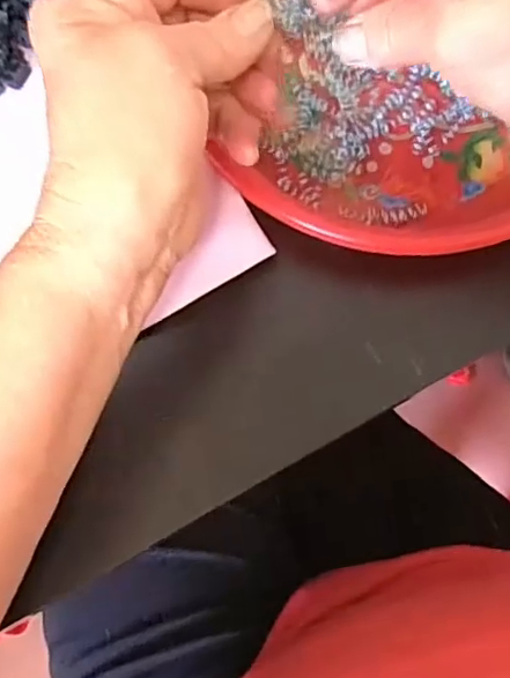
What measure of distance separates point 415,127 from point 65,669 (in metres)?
0.376

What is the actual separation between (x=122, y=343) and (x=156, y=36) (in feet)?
0.351

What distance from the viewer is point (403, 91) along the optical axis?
1.082 ft

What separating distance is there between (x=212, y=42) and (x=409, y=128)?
4.80 inches

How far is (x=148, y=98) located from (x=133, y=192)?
3.1 centimetres

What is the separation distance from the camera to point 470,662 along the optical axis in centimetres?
25.3

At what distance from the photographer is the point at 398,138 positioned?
32.8cm

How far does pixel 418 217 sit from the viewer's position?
1.042ft

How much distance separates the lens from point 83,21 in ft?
0.754

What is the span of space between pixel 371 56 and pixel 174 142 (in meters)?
0.097

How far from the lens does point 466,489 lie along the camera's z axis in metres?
0.498

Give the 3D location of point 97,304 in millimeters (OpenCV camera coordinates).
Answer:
(-51, -11, 236)

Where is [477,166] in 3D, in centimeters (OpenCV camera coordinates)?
(11.5, -8.7, 32.1)

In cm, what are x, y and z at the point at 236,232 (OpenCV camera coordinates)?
(-0.6, -5.0, 31.7)

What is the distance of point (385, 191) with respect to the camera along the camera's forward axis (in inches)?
12.77

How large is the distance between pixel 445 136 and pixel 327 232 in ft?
0.262

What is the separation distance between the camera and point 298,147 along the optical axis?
33.4 cm

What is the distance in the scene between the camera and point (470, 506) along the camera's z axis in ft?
1.620
